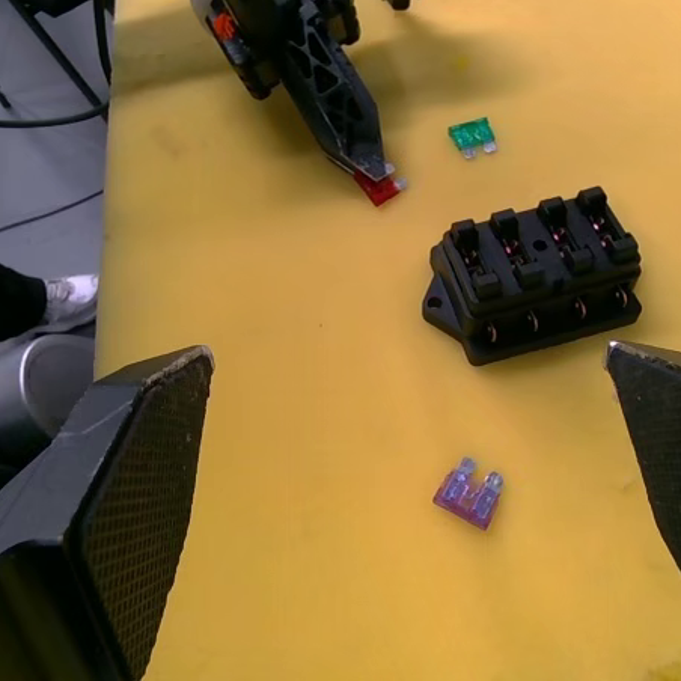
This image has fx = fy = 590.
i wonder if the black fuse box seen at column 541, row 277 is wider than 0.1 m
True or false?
False.
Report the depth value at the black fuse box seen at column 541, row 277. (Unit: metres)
0.193 m.
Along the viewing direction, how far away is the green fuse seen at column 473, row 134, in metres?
0.268 m.
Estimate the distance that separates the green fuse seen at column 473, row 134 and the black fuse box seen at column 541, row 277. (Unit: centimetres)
10.3 cm.
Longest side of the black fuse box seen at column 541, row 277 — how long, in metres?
0.076 m.
